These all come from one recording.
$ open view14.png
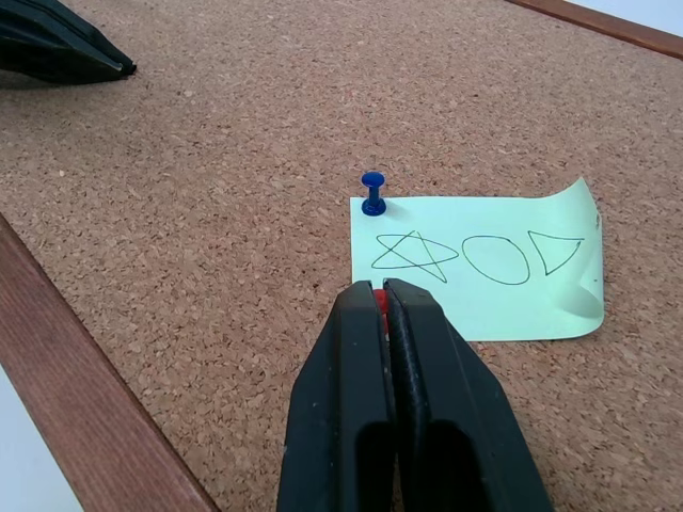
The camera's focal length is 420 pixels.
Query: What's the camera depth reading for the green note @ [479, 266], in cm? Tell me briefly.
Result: Estimated at 11.9 centimeters.
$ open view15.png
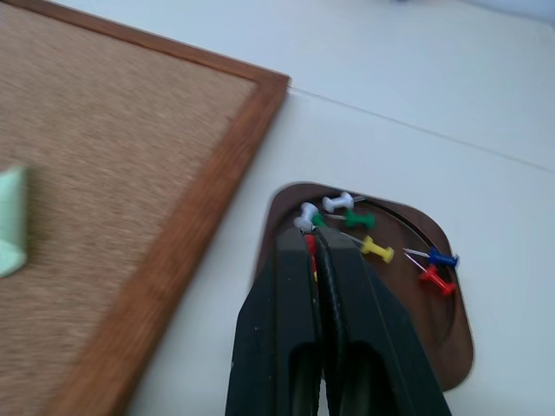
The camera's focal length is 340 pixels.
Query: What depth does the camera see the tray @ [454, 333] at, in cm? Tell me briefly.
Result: That's 15.1 centimeters.
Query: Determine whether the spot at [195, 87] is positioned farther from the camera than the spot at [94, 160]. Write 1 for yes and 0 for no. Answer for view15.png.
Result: 1
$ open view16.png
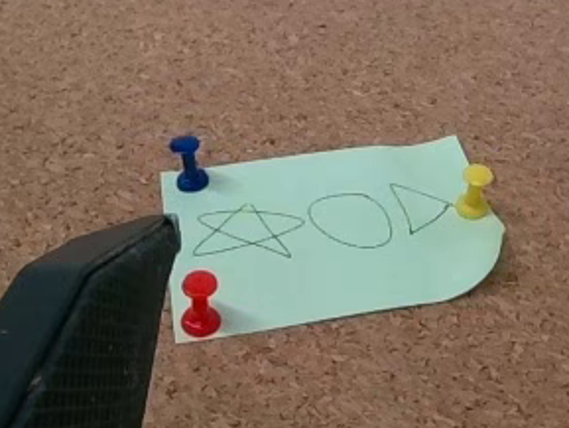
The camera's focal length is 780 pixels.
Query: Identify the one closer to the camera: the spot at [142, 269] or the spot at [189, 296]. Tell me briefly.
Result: The spot at [142, 269], by the look of it.
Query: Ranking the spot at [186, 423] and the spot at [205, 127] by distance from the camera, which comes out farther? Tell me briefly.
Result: I think the spot at [205, 127].
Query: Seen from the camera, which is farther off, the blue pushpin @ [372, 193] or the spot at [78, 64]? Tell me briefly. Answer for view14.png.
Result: the spot at [78, 64]
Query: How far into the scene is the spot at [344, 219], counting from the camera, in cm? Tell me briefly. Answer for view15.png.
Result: Roughly 18.3 centimeters from the viewpoint.
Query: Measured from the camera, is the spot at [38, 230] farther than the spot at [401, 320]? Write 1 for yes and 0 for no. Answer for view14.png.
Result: 1
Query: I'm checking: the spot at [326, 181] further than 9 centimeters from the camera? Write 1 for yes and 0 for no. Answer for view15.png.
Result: 1
